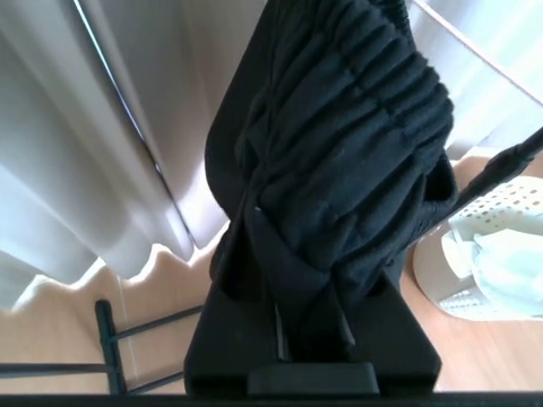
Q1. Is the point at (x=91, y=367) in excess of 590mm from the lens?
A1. Yes

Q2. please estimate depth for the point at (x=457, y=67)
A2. 678mm

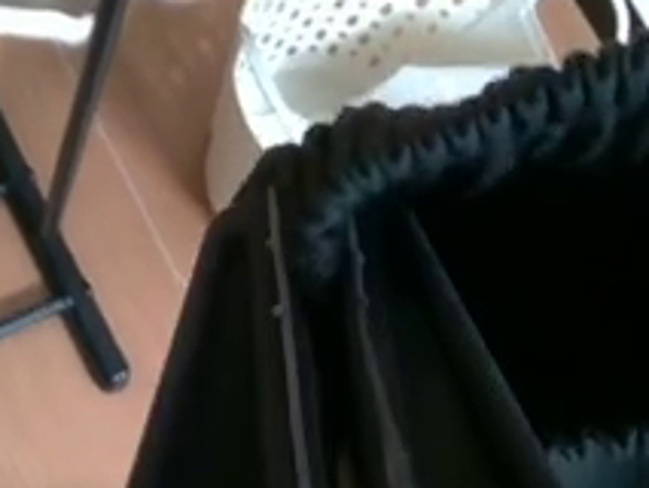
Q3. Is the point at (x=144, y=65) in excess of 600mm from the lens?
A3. Yes

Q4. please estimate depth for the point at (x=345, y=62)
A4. 1286mm

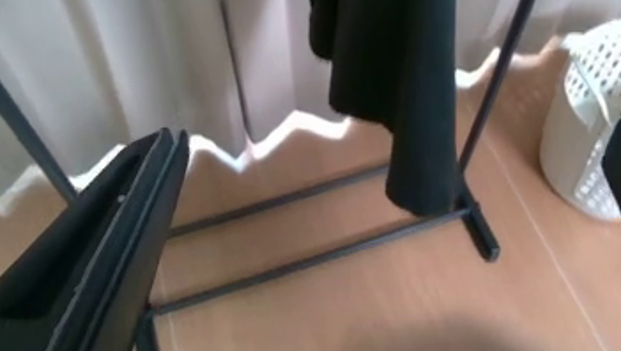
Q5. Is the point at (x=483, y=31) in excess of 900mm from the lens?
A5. Yes

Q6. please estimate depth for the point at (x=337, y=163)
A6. 1426mm

